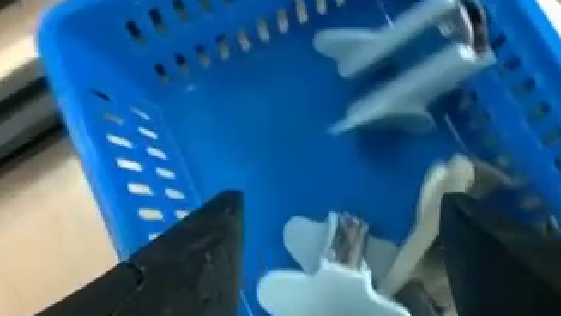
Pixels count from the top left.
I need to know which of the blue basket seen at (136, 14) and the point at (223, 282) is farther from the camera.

The blue basket seen at (136, 14).

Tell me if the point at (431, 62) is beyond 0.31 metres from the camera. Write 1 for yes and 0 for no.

0

